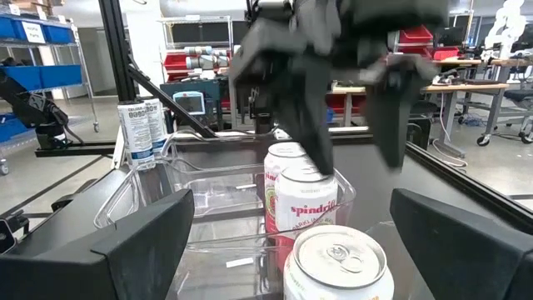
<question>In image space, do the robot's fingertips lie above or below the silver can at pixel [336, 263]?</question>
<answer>Above.</answer>
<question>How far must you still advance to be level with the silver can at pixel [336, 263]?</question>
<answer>3.1 centimetres.</answer>
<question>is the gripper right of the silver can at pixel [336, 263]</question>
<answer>No.</answer>
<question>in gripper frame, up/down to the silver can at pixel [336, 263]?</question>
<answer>Down: 6.3 centimetres.</answer>
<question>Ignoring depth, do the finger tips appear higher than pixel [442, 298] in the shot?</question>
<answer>Yes.</answer>
